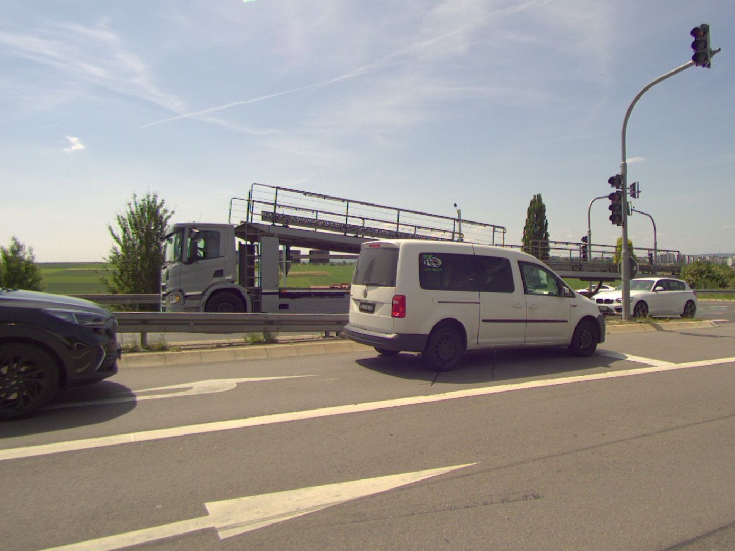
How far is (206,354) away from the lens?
806cm

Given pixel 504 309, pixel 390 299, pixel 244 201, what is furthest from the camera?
pixel 244 201

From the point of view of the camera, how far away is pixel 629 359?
8279 millimetres

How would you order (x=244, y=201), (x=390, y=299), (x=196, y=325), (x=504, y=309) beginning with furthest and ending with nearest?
1. (x=244, y=201)
2. (x=196, y=325)
3. (x=504, y=309)
4. (x=390, y=299)

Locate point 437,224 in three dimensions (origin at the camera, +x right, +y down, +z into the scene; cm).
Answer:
(275, -193, 2029)

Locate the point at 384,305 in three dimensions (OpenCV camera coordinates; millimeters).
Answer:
(236, 405, 7277)

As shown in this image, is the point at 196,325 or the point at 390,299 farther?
the point at 196,325

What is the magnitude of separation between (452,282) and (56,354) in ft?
16.5

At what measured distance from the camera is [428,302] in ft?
24.0

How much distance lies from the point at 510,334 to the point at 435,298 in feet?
5.12

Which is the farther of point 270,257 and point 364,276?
point 270,257

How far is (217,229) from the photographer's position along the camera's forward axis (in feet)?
46.2

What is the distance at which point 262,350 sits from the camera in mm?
8439

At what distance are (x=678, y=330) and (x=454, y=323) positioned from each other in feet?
24.3

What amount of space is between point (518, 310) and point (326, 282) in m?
8.51

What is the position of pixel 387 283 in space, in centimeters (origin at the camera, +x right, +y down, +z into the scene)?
(28, 11, 719)

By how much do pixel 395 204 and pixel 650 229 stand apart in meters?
26.8

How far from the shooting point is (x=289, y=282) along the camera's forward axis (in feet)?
48.9

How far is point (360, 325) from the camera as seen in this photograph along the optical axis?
7.82m

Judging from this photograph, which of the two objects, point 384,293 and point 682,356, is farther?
point 682,356

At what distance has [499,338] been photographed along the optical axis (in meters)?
7.95

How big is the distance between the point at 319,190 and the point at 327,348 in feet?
24.6

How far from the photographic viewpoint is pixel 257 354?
840 cm
